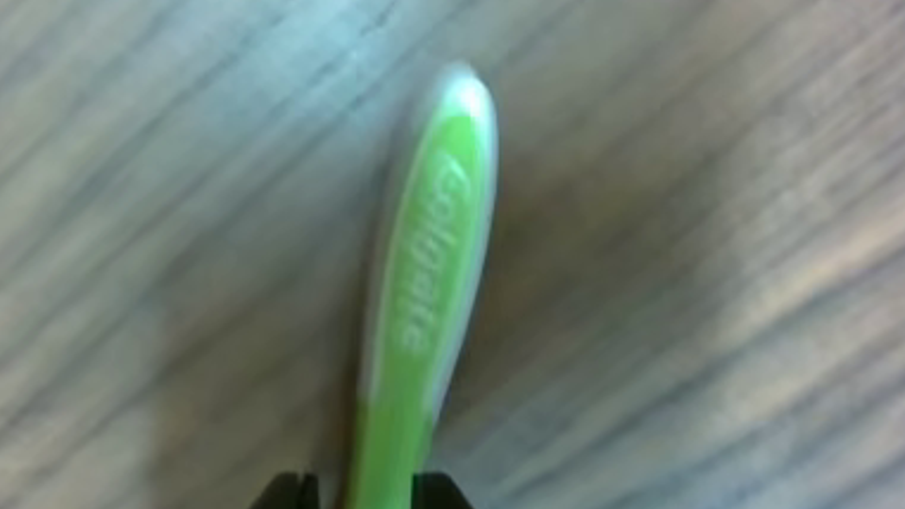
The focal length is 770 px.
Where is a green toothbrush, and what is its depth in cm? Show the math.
Pixel: (433, 236)
Endpoints: (365, 361), (448, 380)
Span in pixels = √((448 - 365)² + (380 - 361)²) = 85 px
Physical span ≈ 1.3 cm
Depth = focal length · physical span / span in pixels = 770 · 1.3 / 85 = 11.8 cm
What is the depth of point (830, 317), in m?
0.114
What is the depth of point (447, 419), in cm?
11.9
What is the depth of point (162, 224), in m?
0.119
